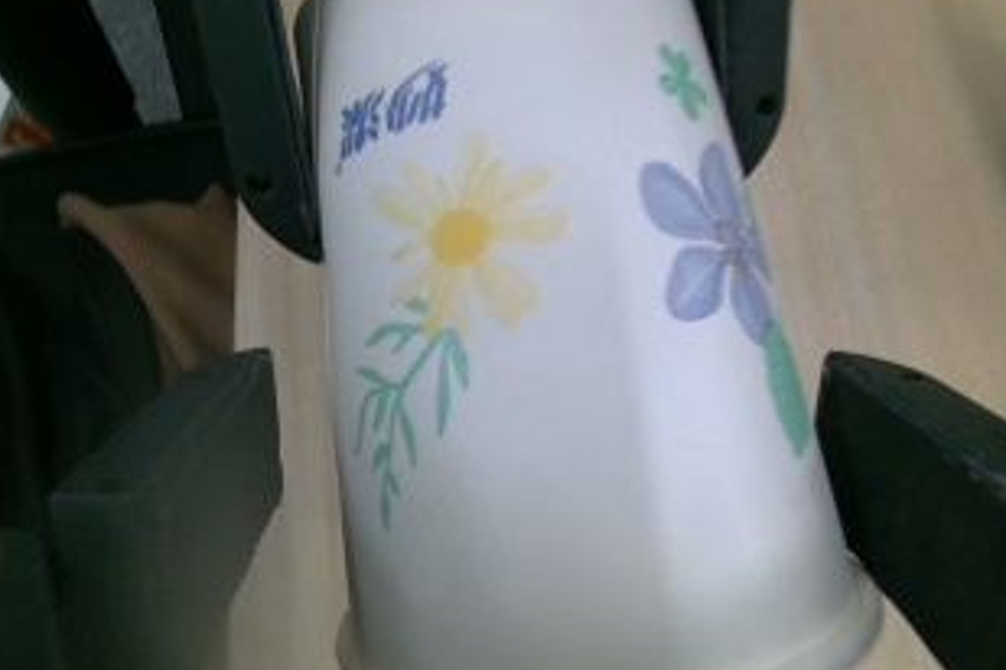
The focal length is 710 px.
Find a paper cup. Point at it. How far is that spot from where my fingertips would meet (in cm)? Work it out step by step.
Where the fingertips would meet: pixel (535, 397), depth ≈ 11.2 cm
Paper cup: pixel (610, 583), depth ≈ 6.2 cm
Ahead = object depth − fingertip depth = 6.2 − 11.2 = -5.0 cm
Right of the fingertips ≈ 0.3 cm
Down from the fingertips ≈ 1.3 cm
Total distance = √(ahead² + right² + down²) = √((-5.0)² + 0.3² + 1.3²) = 5.2 cm
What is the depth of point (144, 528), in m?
0.061
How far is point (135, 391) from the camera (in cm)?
25.1
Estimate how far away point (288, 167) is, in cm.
8.4
